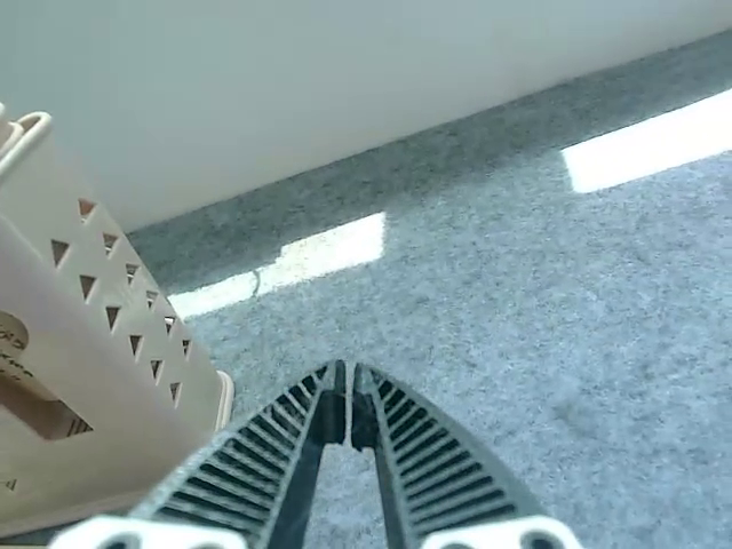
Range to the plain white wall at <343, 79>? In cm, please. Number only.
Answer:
42.0
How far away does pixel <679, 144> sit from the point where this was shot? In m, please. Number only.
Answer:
0.350
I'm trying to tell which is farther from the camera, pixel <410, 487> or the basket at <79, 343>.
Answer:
basket at <79, 343>
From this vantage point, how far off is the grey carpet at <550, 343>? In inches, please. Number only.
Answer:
9.9
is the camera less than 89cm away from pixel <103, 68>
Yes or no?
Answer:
yes
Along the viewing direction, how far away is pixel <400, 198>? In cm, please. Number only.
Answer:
38.6
